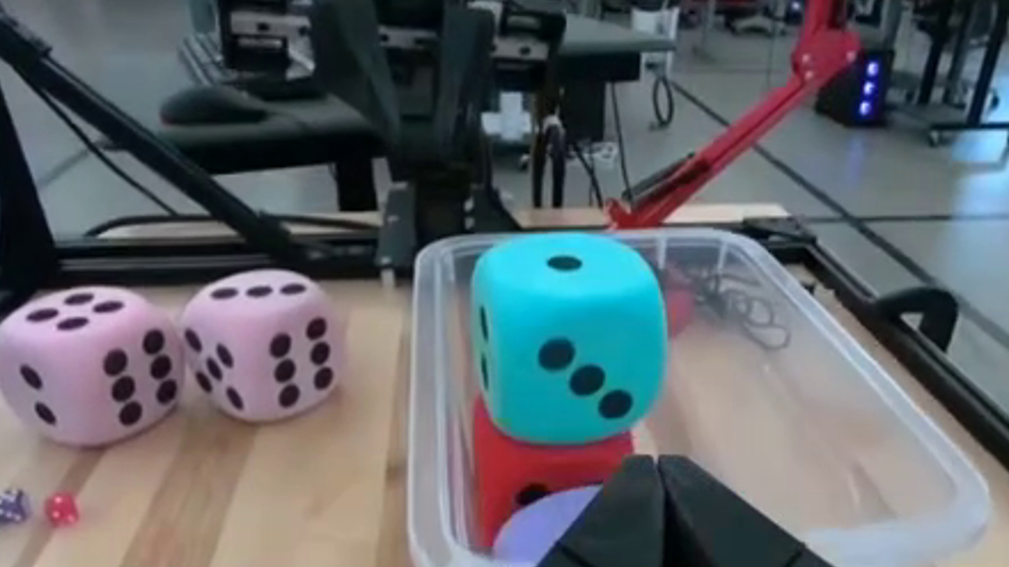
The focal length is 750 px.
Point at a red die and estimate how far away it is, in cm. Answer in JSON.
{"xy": [526, 471], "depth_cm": 35.9}
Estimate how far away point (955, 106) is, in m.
4.622
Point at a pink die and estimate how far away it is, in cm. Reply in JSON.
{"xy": [83, 350], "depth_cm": 44.1}
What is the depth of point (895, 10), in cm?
444.8
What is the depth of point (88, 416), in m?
0.457
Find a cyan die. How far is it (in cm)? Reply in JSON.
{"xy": [567, 322], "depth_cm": 32.5}
